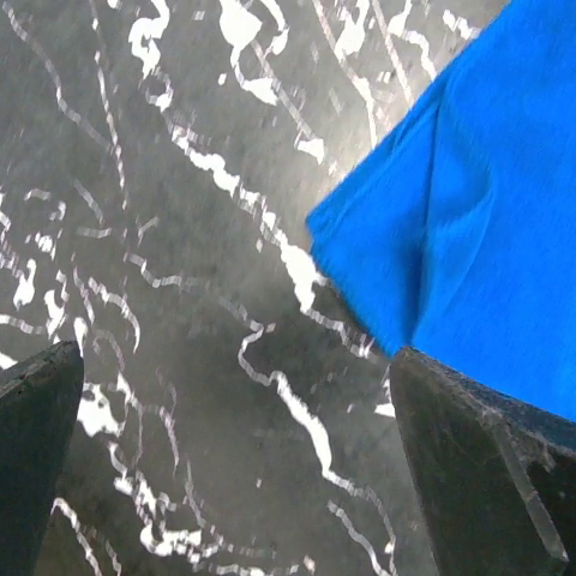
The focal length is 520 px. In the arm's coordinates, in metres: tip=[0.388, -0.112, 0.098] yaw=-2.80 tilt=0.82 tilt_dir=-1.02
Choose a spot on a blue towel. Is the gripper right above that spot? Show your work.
Blue towel: pixel (537, 234)
Spot straight below the gripper: (277, 317)
Error right in the picture ≈ 0.100 m
Error up in the picture ≈ 0.036 m
Picture right, in the arm's axes = (cos(yaw), sin(yaw)) = (cos(-2.80), sin(-2.80)) = (-0.942, -0.335)
Picture up, in the arm's axes = (-sin(yaw), cos(yaw)) = (0.335, -0.942)
Move = error right · picture right + error up · picture up = 0.100 · (-0.942, -0.335) + 0.036 · (0.335, -0.942) = (-0.082, -0.067) m
New position = tip + move = (0.388, -0.112) + (-0.082, -0.067) = (0.306, -0.179) m
Length of the move = √((-0.082)² + (-0.067)²) = 0.106 m
Lined up (within 0.02 m)? 0.106 ≥ 0.02, so no
